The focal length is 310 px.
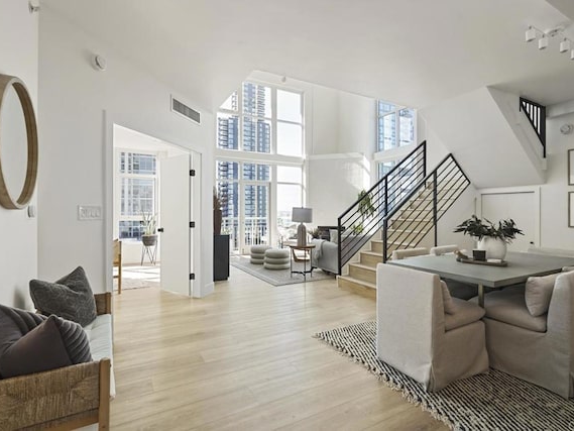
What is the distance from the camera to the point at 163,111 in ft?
12.4

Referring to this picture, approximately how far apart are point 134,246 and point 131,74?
524 cm

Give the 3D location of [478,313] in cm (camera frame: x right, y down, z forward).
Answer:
(147, 75, 239)

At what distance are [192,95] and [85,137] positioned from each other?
1.86m

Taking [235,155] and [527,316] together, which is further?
[235,155]

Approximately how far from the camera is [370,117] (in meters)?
9.29

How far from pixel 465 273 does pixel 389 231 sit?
3479 millimetres

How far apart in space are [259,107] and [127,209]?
16.0ft

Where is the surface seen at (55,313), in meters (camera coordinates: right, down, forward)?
(-1.49, 0.63, 1.99)

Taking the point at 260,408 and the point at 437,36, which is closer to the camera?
the point at 260,408

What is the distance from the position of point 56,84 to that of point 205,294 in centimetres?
321

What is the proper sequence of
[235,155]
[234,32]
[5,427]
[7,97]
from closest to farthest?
[5,427], [7,97], [234,32], [235,155]

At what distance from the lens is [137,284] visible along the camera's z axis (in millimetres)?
5425

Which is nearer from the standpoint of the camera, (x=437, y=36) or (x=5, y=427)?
(x=5, y=427)

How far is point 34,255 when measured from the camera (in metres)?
2.20

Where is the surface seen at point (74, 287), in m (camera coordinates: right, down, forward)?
(-1.56, 0.53, 2.27)

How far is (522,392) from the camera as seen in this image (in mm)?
2139

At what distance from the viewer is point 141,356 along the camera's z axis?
272cm

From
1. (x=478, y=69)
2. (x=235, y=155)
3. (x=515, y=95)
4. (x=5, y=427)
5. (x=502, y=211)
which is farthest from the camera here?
(x=235, y=155)

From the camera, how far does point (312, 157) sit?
9934 mm

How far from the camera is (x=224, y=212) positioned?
9108 millimetres

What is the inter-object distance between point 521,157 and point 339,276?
3188mm

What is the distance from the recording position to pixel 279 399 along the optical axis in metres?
2.11
